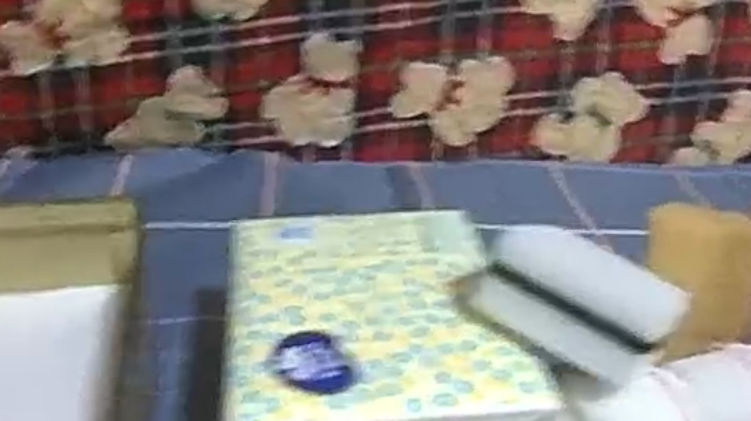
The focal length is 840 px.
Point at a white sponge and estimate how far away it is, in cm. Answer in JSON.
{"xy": [572, 299], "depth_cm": 23.5}
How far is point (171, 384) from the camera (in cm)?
29.7
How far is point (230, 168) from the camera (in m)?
0.471
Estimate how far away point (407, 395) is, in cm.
22.0
